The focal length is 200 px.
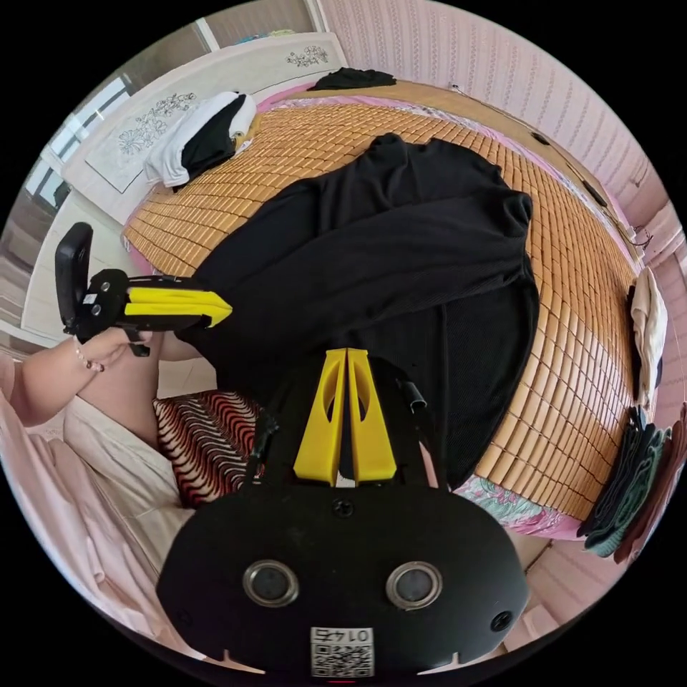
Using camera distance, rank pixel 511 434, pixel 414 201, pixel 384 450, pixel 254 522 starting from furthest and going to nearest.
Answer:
pixel 414 201
pixel 511 434
pixel 384 450
pixel 254 522

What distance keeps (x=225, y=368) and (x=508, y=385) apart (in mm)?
337

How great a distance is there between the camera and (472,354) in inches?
7.13

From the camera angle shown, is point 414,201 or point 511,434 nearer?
point 511,434

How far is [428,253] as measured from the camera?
0.672ft

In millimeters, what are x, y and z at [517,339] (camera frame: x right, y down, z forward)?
(199, -14, 183)

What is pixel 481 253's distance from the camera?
7.50 inches

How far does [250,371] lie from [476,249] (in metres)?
0.31

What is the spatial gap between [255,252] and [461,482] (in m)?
0.38

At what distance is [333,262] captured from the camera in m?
0.22

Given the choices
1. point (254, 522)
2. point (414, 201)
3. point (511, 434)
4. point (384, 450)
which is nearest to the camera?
point (254, 522)

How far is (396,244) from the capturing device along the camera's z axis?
21.3cm

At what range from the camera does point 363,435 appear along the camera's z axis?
0.07m

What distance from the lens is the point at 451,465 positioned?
17.1 centimetres

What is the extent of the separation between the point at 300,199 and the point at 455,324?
0.903 feet

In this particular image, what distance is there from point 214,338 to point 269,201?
0.23m

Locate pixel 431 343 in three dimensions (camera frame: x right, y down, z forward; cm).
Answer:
(8.4, -0.7, 18.8)

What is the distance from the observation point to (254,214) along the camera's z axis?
25.3cm

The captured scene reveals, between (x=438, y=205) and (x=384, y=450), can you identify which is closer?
(x=384, y=450)

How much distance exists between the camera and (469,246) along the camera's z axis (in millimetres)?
196

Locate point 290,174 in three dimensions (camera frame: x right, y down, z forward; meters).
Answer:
(-0.105, -0.334, 0.287)

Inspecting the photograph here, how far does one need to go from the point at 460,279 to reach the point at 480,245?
0.06 metres
